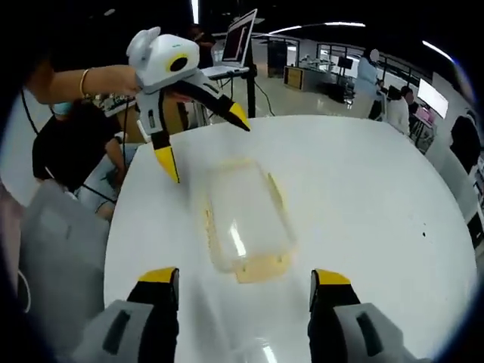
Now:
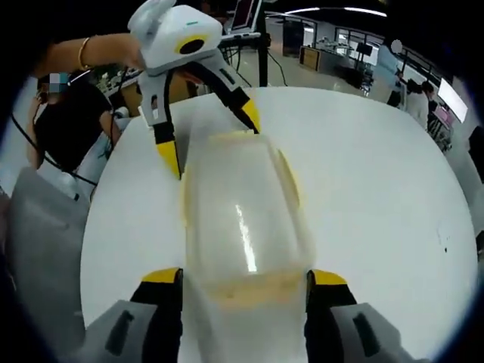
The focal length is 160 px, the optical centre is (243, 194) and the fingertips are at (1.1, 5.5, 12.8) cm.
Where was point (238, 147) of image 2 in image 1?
[235, 172]
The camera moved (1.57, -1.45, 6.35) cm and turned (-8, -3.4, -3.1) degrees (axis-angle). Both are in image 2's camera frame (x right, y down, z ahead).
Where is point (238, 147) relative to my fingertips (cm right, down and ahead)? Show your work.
In image 1: (235, 172)
Lens distortion: small
Corrected for the turn = (235, 172) rotated by (8, 3.4, 3.1) degrees = (246, 149)
Disparity in x = 246 - 238 = 8 px, too small to triangulate
Depth by eye: about 20.6 cm
Right of the camera: about -0.6 cm
Down from the camera: about -6.3 cm
Offset = (right, down, depth) - fingertips = (-0.6, -6.3, 20.6) - (1.1, 5.5, 12.8) = (-1.7, -11.8, 7.8) cm
Between the fingers? no
